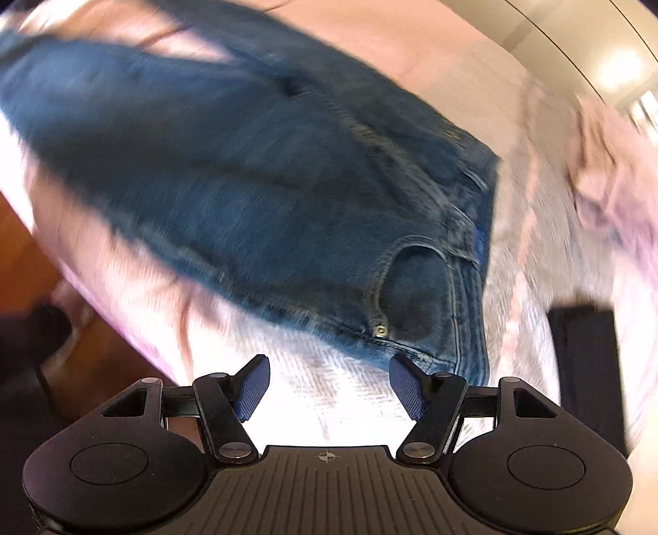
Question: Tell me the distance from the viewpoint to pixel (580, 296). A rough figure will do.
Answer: about 394 mm

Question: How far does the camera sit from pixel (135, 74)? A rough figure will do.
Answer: about 254 mm

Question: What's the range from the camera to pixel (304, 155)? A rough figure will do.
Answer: about 274 mm

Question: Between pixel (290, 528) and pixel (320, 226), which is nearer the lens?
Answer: pixel (290, 528)

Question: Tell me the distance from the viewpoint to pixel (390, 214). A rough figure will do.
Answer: about 283 mm

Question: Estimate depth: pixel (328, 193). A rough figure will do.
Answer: about 267 mm

